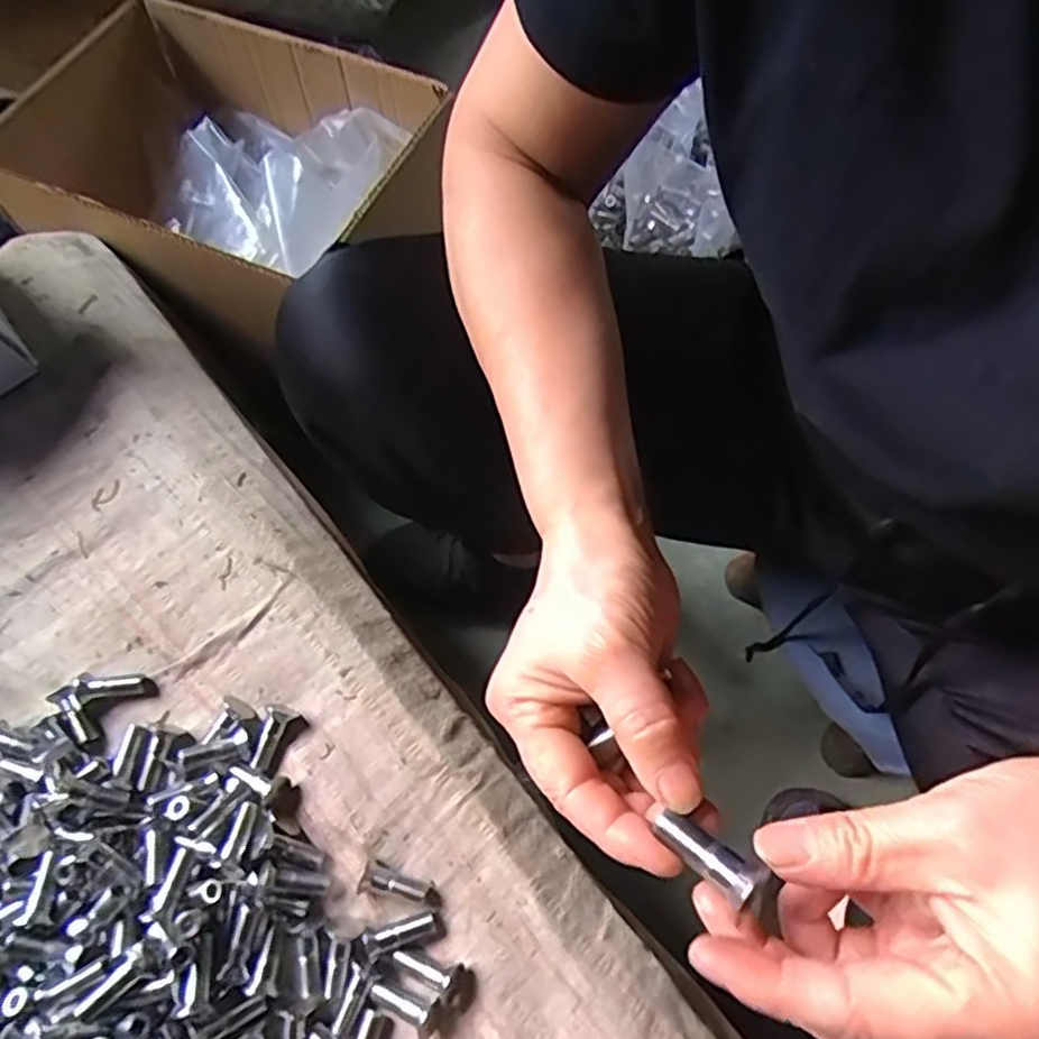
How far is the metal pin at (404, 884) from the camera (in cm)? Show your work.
Edge pixels: (360, 879), (442, 898)
Actual size ≈ 4.3 cm
Apparent size = √((442 - 360)² + (898 - 879)²) = 84 px
Focal length ≈ 740 px
Distance = focal length · actual size / apparent size = 740 · 4.3 / 84 = 37.9 cm
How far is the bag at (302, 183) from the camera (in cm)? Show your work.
Edge pixels: (177, 145), (406, 143)
Actual size ≈ 21.0 cm
Apparent size = √((406 - 177)² + (145 - 143)²) = 229 px
Distance = focal length · actual size / apparent size = 740 · 21.0 / 229 = 67.9 cm
